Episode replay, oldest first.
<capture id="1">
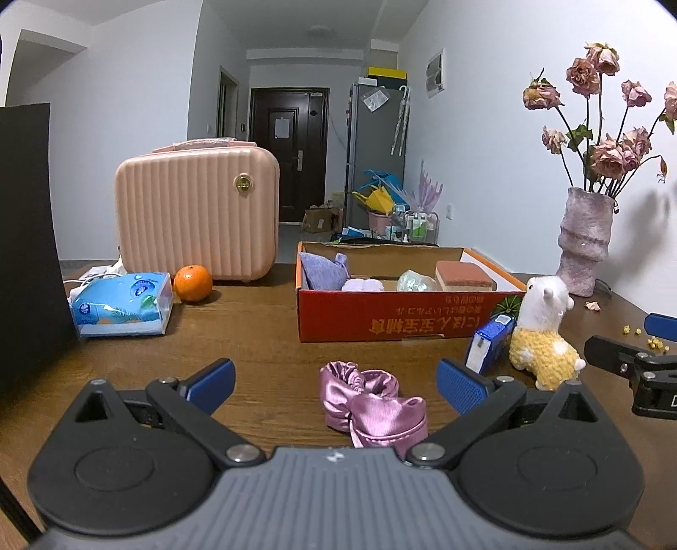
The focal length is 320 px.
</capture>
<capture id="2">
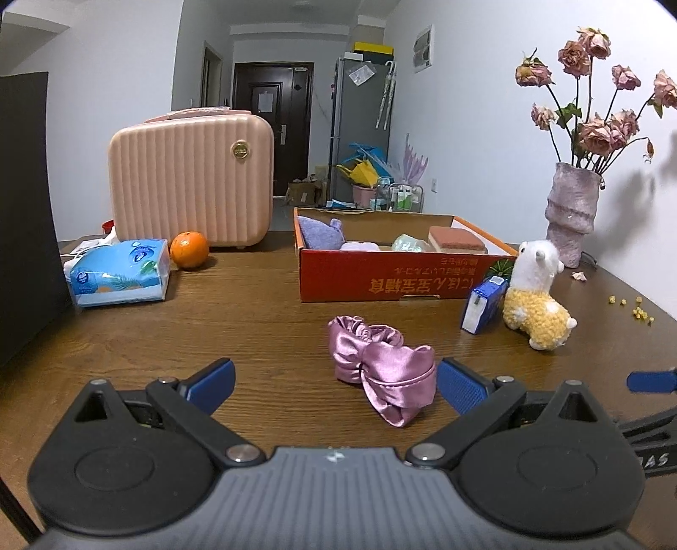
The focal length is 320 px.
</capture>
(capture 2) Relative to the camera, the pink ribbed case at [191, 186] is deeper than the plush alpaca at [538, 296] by 14.2 centimeters.
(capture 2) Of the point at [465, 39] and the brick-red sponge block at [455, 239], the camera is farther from the point at [465, 39].
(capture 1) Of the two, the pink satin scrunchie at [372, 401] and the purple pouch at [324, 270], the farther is the purple pouch.
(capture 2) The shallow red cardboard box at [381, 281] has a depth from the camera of 39.5 centimeters.
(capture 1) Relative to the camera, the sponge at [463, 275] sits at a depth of 42.0 centimeters.
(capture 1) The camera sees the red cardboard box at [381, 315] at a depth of 37.6 centimeters.
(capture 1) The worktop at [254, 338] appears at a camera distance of 38.4 centimeters.
